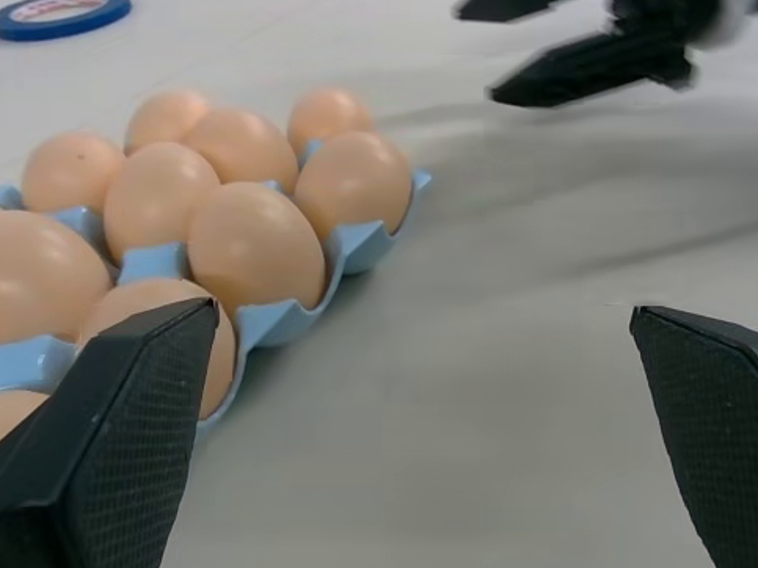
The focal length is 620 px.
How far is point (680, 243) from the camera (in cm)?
24.2
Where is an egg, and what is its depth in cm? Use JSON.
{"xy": [255, 253], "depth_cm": 18.3}
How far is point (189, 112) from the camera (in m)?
0.25
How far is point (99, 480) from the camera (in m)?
0.06
